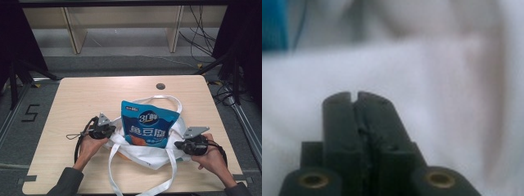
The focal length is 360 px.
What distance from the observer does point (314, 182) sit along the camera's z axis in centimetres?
7.0

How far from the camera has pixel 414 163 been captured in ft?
0.261

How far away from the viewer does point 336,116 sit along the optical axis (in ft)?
0.300

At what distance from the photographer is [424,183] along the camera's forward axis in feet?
0.235

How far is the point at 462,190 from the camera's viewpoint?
71mm

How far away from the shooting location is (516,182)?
141 millimetres

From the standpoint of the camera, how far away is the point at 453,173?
76 mm

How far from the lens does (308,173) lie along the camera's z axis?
71 millimetres
